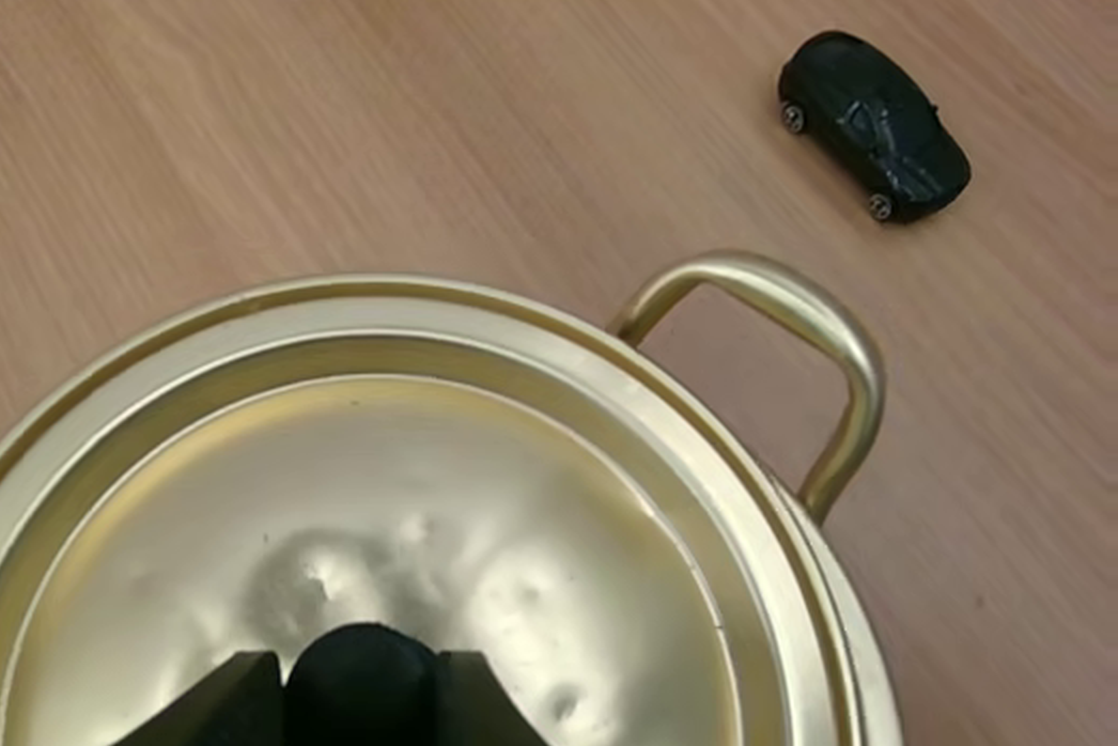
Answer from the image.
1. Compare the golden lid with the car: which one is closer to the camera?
The golden lid is nearer the lens.
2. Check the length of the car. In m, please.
About 0.067m, I think.
